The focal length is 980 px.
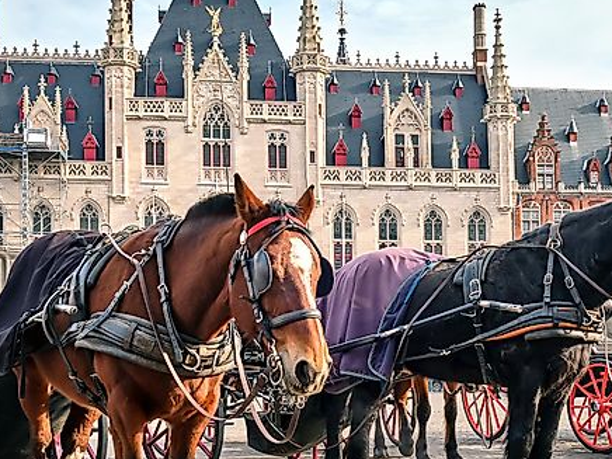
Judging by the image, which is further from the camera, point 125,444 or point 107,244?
point 107,244

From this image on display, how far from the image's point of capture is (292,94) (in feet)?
145

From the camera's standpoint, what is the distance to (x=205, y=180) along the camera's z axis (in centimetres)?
4245

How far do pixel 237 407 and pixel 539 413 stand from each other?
2371 millimetres

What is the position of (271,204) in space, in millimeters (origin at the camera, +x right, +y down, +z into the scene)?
(-160, -117, 4569)

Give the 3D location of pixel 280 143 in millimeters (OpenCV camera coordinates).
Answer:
(-1147, -3767, 43313)

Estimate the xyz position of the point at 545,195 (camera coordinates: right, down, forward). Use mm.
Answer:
(11165, -1568, 46004)

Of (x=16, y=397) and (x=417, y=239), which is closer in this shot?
(x=16, y=397)

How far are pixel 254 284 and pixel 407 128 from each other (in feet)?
136

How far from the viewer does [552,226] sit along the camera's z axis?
278 inches

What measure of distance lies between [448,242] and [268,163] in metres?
8.74

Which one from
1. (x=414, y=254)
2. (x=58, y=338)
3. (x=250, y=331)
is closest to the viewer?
(x=250, y=331)

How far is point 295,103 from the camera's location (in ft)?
142

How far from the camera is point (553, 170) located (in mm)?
46383

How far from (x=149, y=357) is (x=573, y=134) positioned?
45649 mm

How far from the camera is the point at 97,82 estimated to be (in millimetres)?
44564

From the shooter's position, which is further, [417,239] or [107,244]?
[417,239]

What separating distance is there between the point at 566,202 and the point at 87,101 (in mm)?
22596

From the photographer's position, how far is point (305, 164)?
4333 cm

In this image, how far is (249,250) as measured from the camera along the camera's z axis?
176 inches

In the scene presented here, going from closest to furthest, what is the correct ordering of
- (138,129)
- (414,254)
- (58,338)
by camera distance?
(58,338)
(414,254)
(138,129)

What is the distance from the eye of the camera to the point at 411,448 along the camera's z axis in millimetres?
11130

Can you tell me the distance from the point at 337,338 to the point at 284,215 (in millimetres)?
3719
